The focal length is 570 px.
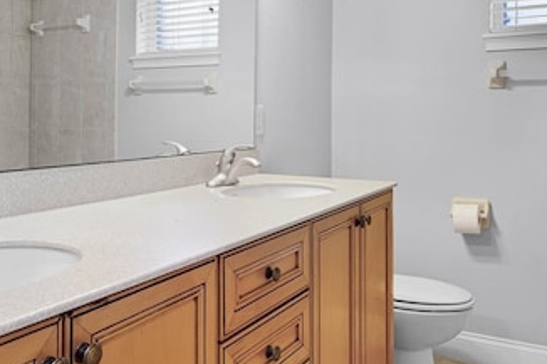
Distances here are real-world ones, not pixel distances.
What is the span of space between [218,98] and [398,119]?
1064 mm

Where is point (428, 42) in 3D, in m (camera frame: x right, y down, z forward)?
(0.72, -0.65, 2.62)

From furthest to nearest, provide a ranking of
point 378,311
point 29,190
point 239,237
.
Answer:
point 378,311 > point 29,190 > point 239,237

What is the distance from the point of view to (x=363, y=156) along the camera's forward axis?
283cm

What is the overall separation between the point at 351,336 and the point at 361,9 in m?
1.70

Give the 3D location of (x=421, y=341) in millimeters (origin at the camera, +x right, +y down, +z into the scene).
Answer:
(558, 594, 2264)

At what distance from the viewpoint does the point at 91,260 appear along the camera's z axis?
912 millimetres

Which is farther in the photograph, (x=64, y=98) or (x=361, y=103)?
(x=361, y=103)

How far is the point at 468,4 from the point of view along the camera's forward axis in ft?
8.25

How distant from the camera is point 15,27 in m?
1.25

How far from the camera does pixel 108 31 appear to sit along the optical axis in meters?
1.52

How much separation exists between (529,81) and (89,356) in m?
2.24

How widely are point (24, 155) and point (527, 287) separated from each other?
2.14 meters

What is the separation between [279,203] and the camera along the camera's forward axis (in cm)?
153

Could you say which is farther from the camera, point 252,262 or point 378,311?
point 378,311

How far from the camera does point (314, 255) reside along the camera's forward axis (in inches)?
56.0

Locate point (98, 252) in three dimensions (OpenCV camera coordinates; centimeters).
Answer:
(-30, 12, 97)

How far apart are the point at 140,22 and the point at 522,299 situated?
198 cm

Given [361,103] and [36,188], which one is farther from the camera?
[361,103]

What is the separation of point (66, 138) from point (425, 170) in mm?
1778

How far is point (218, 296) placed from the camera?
3.49 ft

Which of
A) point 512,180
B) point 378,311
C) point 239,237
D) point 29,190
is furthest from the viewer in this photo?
point 512,180

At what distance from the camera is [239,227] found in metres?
1.22
